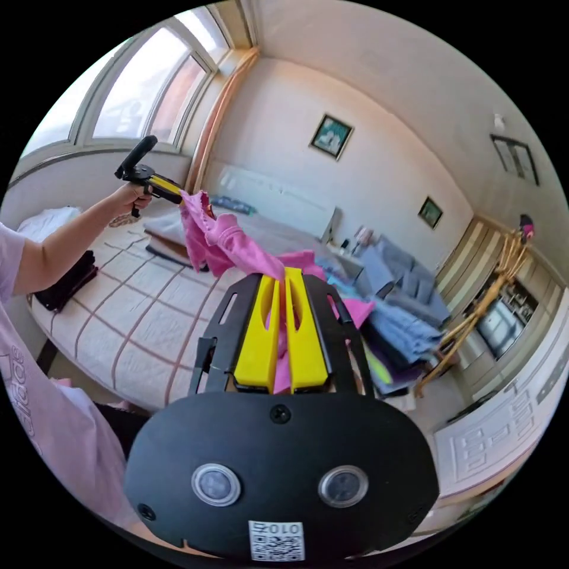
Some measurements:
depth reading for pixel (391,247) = 7 ft.
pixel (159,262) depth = 2 ft.
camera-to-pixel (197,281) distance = 2 ft.
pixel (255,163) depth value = 6 ft.
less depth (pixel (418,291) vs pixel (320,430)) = Pixel (320,430).
